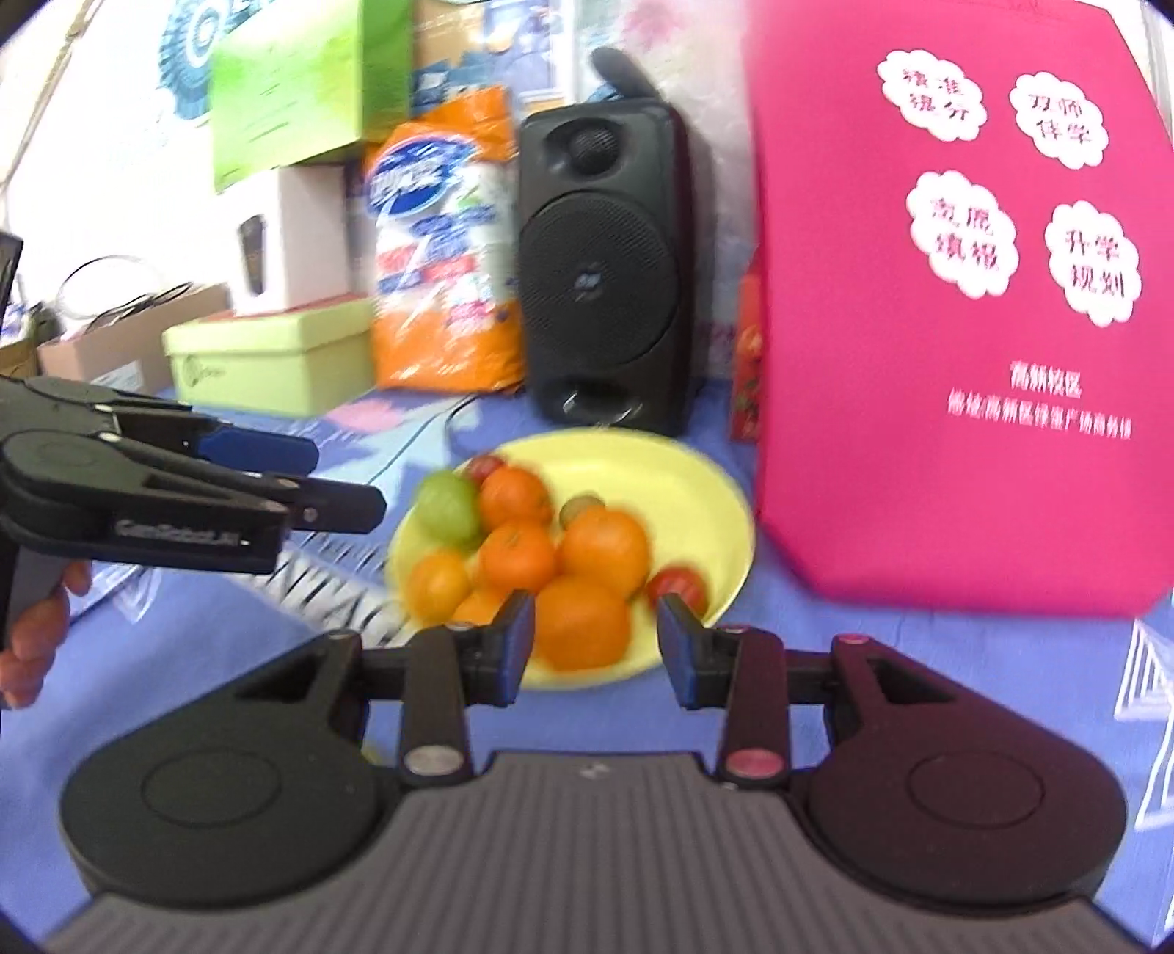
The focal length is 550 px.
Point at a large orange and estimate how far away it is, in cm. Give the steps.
Location: (580, 621)
Edges: (582, 577), (582, 669)
Apparent size = 669 − 577 = 92 px
True size ≈ 3.7 cm
Distance = focal length × true size / apparent size = 550 × 3.7 / 92 = 22.1 cm
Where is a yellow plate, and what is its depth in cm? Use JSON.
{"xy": [698, 518], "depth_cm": 28.6}
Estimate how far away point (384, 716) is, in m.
0.19
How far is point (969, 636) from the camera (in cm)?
20.4
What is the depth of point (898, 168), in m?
0.22
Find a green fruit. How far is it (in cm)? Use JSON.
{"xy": [446, 498], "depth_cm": 27.7}
